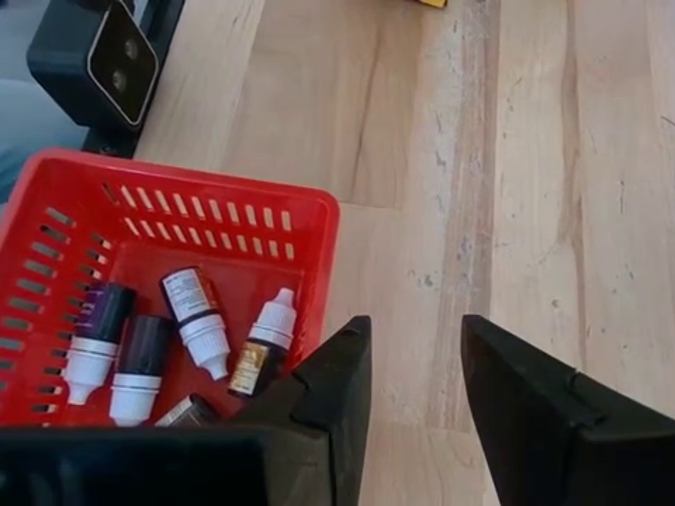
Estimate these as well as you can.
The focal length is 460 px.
The camera sees the surface at x=442, y=309 at a depth of 21.1 centimeters.
From where the picture was taken, the surface at x=405, y=142 is about 23.9 centimeters away.
The image puts the surface at x=506, y=58 at a depth of 25.7 centimeters.
Along the camera's viewing axis, the surface at x=249, y=257 is 21.2 centimeters out.
The camera sees the surface at x=221, y=406 at a depth of 19.4 centimeters.
Measured from the camera, the surface at x=279, y=242 is 19.7 centimeters away.
The range from the camera to the surface at x=207, y=309 is 19.4 centimeters.
